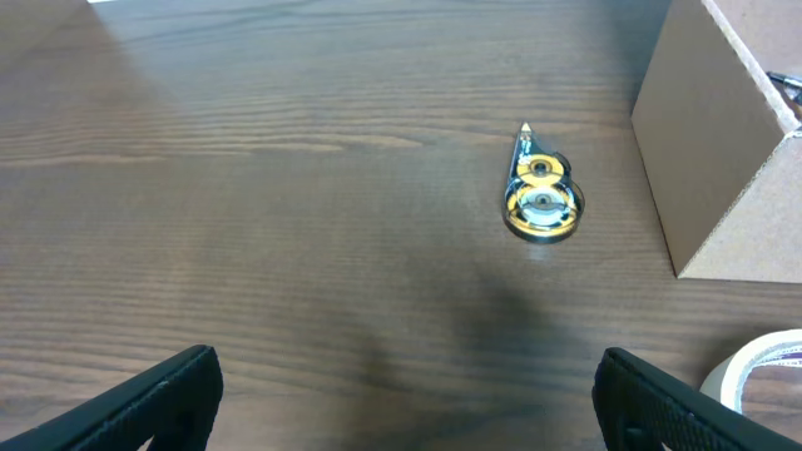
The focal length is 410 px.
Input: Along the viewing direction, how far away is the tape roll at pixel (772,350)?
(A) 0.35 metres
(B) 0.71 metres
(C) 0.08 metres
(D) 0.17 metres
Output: (D) 0.17 metres
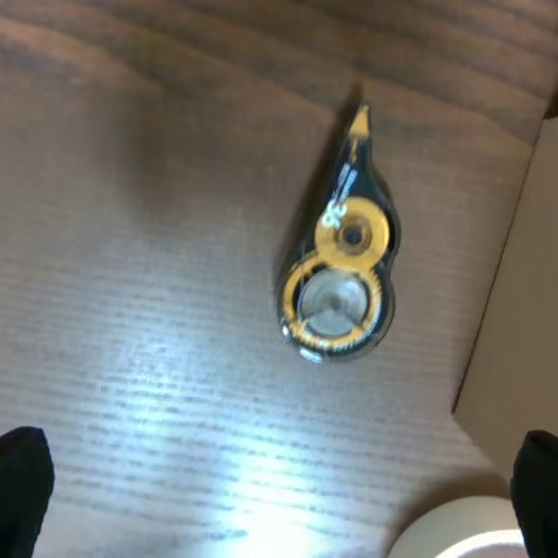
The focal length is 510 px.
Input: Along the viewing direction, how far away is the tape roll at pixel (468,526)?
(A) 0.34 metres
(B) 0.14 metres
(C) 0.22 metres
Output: (C) 0.22 metres
